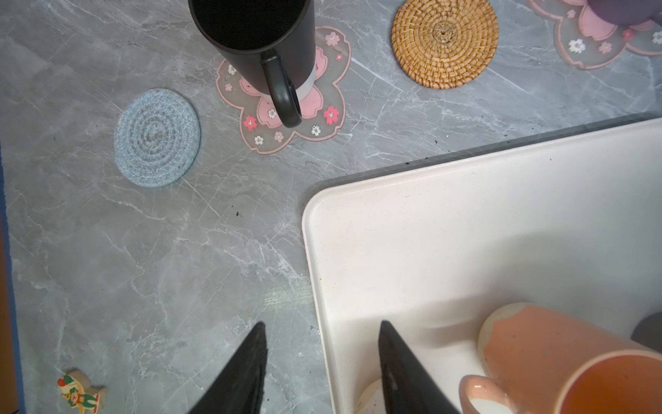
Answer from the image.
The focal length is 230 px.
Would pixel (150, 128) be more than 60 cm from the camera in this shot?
no
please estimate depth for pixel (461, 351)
Pixel (461, 351) sits about 22.9 cm away.
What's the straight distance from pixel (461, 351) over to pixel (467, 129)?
The distance is about 21.0 cm.
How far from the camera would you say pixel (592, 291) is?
22.0 cm, roughly.
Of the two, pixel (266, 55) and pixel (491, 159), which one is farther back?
The farther one is pixel (491, 159).
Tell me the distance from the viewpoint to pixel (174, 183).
About 26.9 cm from the camera.
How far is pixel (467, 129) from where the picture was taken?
Roughly 24.1 cm from the viewpoint.
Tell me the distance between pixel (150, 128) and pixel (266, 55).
I'd say 19.4 cm.
